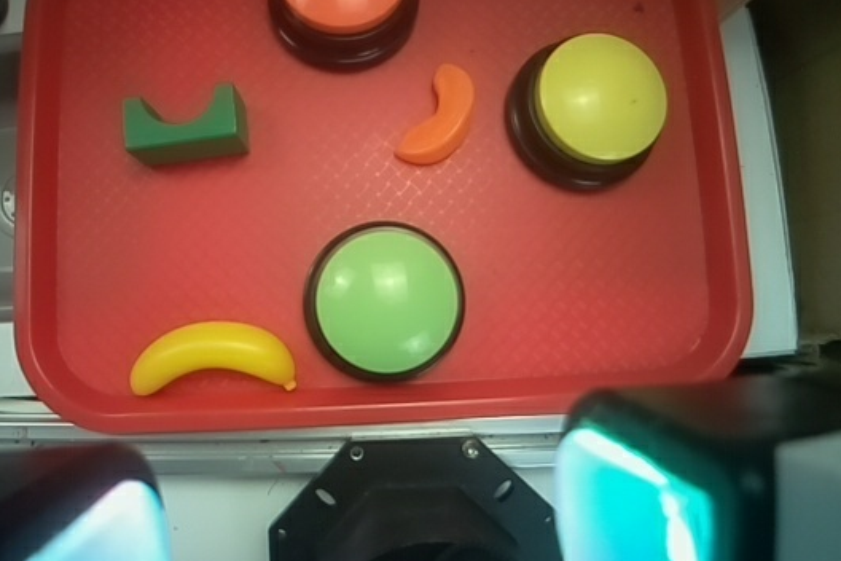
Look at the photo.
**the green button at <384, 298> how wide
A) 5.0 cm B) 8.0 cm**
B)

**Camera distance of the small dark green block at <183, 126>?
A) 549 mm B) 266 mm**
B)

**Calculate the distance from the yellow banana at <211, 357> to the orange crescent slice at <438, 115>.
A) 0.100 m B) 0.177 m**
B)

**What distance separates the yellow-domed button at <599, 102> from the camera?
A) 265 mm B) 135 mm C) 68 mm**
A)

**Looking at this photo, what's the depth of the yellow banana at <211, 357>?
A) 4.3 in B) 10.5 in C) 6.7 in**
B)

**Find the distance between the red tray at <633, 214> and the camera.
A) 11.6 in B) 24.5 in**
A)

